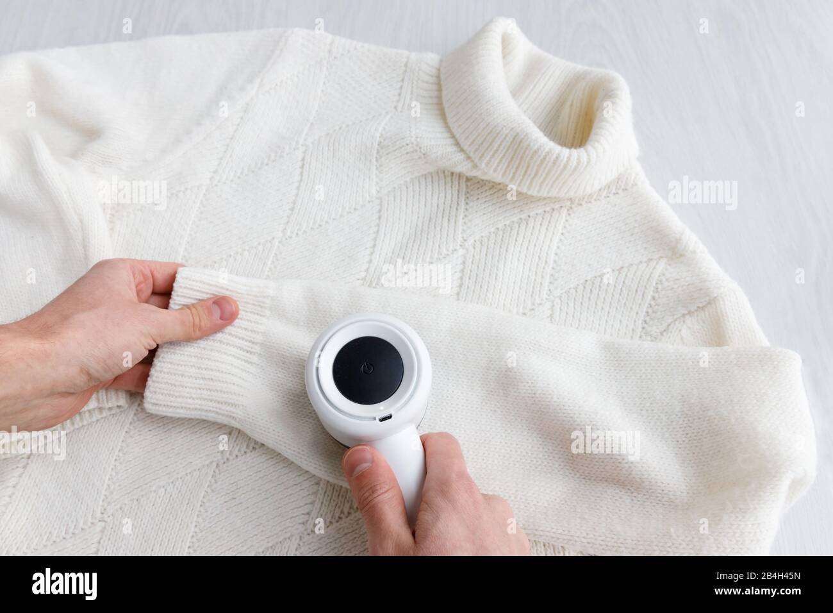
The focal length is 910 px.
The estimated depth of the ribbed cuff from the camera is 53.6 centimetres.
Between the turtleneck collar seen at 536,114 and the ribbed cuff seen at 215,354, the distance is 26.0 centimetres.
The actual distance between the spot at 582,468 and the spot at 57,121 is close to 41.5 centimetres.
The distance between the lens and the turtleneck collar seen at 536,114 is 60.2 centimetres.
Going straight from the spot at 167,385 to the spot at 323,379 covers 10.7 centimetres.
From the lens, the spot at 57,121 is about 62.0 centimetres away.
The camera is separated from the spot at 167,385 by 53.1 centimetres.
